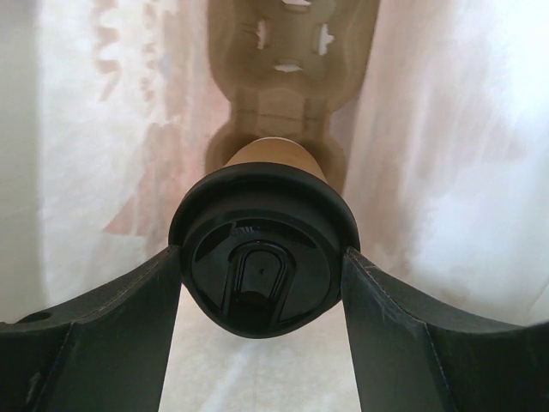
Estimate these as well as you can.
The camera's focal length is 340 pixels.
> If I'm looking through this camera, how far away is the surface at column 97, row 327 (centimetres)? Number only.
7.2
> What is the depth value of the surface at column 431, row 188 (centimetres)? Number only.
25.5
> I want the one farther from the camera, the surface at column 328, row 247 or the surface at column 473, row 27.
surface at column 473, row 27
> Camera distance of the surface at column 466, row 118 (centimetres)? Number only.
22.8
